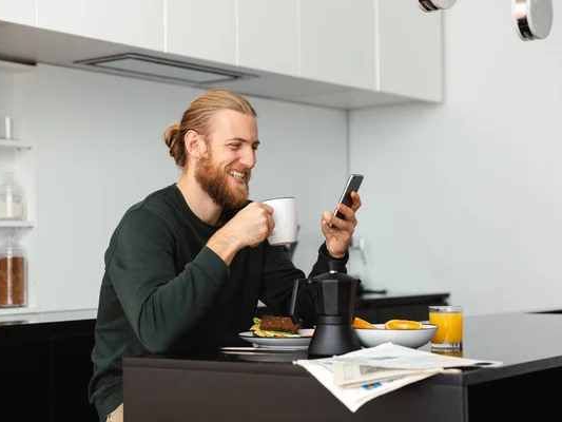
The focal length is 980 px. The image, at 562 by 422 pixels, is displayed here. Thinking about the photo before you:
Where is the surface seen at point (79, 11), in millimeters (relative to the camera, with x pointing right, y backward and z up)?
(-604, -2920, 599)

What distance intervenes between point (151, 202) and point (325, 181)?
8.96 feet

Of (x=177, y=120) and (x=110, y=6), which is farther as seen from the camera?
(x=177, y=120)

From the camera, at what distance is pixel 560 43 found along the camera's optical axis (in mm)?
4192

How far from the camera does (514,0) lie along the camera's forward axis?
2.28m

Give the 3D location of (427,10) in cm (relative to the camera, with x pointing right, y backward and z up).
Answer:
(34, -224, 46)

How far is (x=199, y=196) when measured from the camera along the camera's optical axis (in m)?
2.08

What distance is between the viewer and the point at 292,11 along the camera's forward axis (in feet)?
12.4

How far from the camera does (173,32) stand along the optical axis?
10.6ft

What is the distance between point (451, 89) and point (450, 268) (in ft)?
2.73

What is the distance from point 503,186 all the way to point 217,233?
2776 millimetres

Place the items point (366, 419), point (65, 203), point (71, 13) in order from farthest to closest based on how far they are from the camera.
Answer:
1. point (65, 203)
2. point (71, 13)
3. point (366, 419)

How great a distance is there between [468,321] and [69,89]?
1688mm

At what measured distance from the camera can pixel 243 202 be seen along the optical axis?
2.06m

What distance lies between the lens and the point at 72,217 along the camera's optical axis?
136 inches

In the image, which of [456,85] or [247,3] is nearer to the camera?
[247,3]

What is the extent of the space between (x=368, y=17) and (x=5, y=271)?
6.32ft

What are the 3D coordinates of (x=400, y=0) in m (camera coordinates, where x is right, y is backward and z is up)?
(0.54, -4.39, 0.95)

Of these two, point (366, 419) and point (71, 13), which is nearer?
point (366, 419)

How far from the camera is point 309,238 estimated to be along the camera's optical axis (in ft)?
14.9

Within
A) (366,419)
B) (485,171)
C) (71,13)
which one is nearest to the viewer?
(366,419)

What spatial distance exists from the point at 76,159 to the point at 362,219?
1.78 m

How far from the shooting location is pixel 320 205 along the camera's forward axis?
15.2 ft
